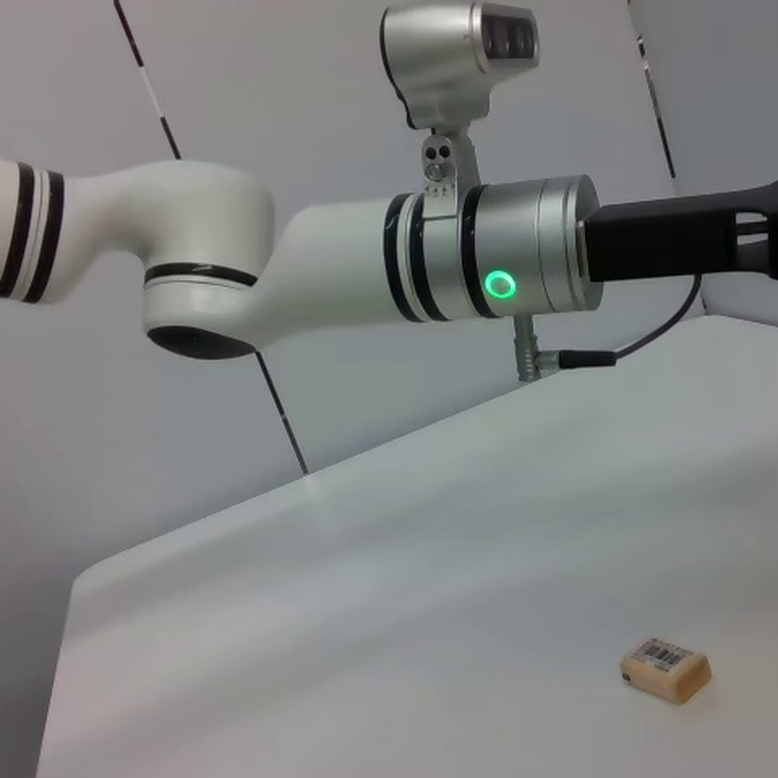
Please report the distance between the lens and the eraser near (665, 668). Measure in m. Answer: roughly 0.411 meters
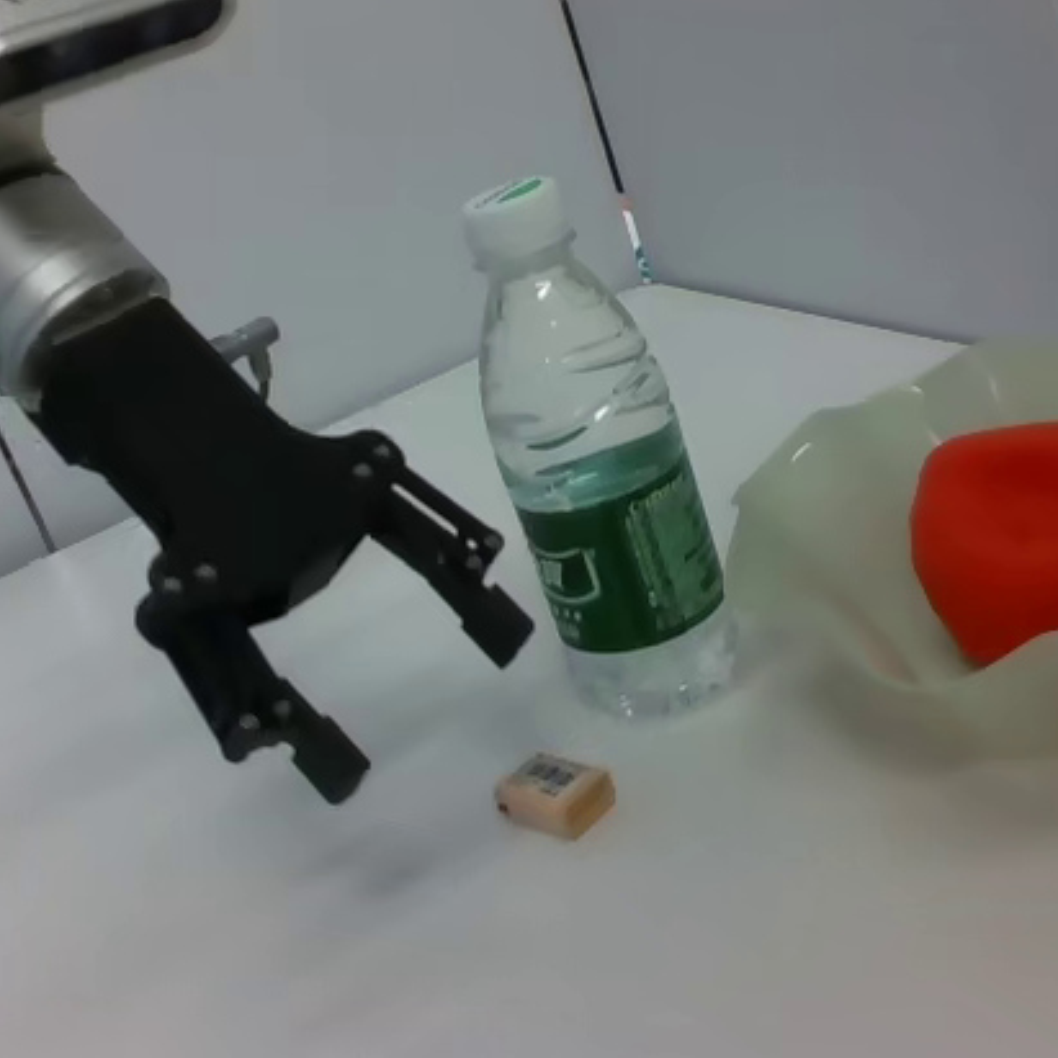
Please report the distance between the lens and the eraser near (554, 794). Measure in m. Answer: roughly 0.473 meters
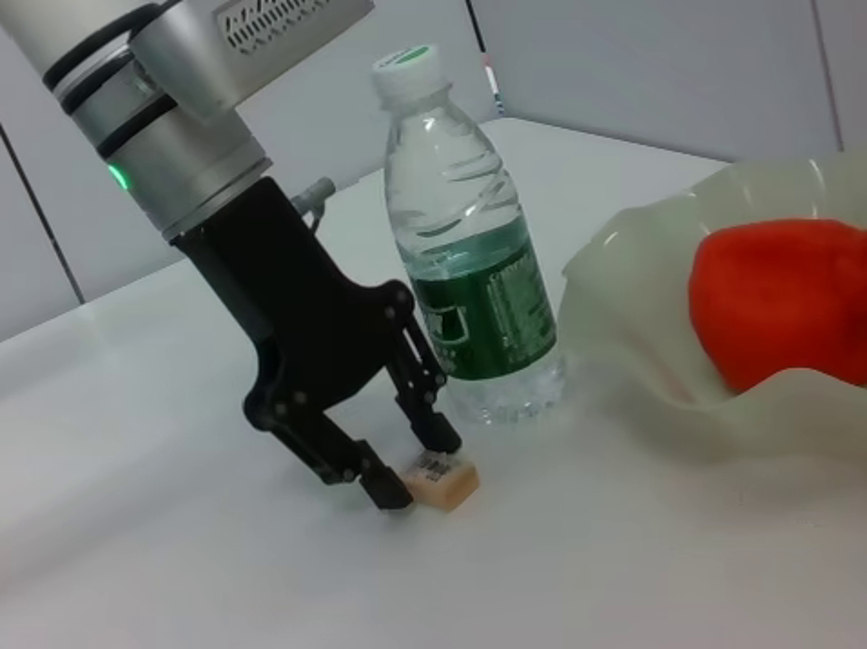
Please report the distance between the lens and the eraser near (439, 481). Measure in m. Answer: roughly 0.470 meters
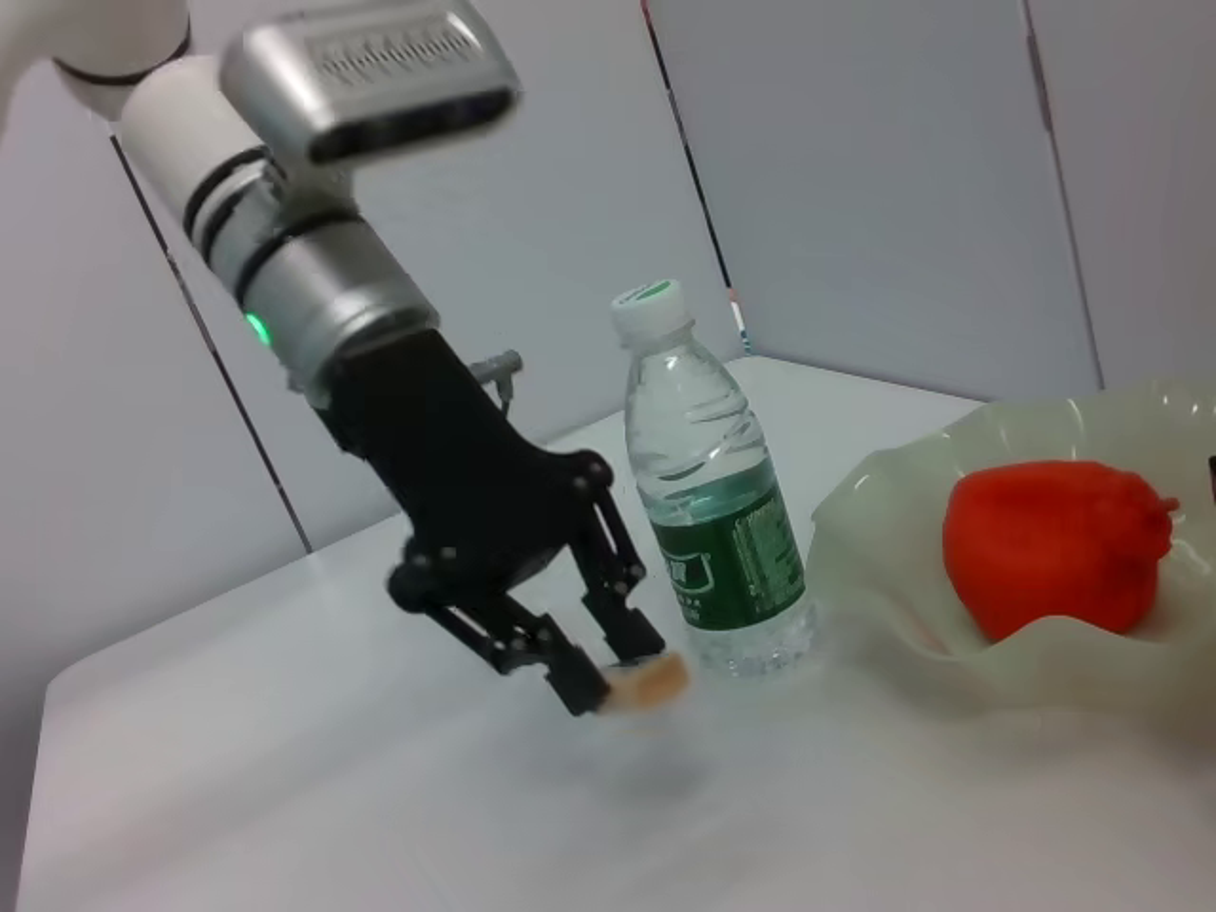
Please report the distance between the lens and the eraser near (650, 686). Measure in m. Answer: roughly 0.399 meters
